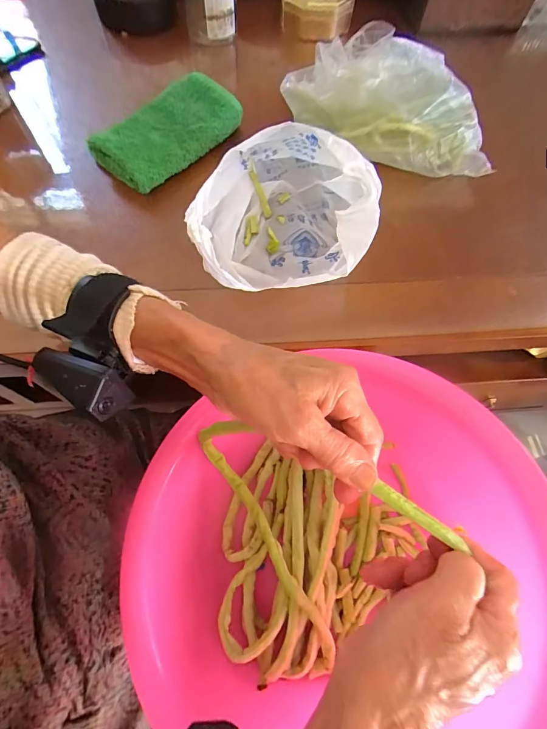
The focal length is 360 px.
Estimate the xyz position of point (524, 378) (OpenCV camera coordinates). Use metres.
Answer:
(0.419, 0.023, 0.600)

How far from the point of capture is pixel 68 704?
0.250m

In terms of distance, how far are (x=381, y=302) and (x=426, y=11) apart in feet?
1.923

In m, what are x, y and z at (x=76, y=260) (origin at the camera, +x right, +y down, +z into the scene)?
(-0.137, -0.072, 0.250)

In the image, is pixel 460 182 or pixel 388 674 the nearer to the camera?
pixel 388 674

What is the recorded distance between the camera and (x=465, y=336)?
0.395 meters

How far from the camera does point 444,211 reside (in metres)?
0.516

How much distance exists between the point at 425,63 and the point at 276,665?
26.70 inches

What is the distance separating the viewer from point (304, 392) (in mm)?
190

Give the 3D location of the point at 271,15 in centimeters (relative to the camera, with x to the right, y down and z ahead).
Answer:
(-0.4, -72.1, 74.2)

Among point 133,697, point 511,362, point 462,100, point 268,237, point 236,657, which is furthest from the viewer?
point 511,362

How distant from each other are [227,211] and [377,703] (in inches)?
16.49

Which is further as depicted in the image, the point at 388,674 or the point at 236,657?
the point at 236,657

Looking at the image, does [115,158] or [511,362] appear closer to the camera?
[115,158]

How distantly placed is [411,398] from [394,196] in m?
0.373

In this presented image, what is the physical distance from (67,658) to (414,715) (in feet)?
0.748

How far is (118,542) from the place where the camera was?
29.3 cm

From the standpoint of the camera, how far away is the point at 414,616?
17.0 cm

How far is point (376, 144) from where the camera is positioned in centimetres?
47.8

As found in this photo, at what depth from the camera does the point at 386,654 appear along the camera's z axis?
0.165 metres

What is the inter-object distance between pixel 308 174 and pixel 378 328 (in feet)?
0.740

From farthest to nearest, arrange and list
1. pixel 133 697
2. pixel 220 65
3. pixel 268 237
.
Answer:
1. pixel 220 65
2. pixel 268 237
3. pixel 133 697

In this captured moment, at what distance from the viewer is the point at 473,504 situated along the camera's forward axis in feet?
0.914
